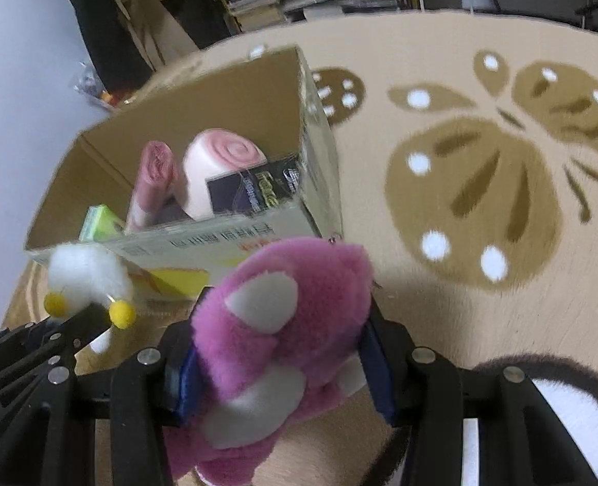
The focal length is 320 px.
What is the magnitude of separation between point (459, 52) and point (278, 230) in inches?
13.65

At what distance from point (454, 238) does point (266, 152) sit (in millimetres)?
180

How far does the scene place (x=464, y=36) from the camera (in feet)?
1.053

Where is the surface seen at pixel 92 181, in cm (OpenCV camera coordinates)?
(-21.5, -6.0, 27.6)

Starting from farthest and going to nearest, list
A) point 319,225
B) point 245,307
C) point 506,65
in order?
point 506,65 > point 319,225 > point 245,307

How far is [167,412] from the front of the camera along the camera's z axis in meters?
0.064

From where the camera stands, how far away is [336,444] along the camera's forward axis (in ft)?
0.569

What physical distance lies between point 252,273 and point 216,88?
19.6 cm

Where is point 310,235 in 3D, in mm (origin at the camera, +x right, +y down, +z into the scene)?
(5, -3, 151)

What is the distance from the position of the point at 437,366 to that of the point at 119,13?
1251 mm

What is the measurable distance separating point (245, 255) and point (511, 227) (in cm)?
19.2

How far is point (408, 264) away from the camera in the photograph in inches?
8.58

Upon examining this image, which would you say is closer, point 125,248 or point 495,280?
point 125,248

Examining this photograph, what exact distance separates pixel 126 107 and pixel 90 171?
0.289 ft

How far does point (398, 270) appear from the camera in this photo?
0.715 ft

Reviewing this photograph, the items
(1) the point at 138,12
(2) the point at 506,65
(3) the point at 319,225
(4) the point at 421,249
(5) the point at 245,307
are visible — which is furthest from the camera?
(1) the point at 138,12

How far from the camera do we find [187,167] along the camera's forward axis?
0.216 m

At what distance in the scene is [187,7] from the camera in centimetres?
91.2

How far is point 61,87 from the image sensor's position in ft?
2.856

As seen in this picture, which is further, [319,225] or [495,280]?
[495,280]

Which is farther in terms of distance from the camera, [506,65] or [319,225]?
[506,65]

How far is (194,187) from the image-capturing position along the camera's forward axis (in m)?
0.217

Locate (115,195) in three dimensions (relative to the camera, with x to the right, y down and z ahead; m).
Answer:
(-0.205, -0.049, 0.311)
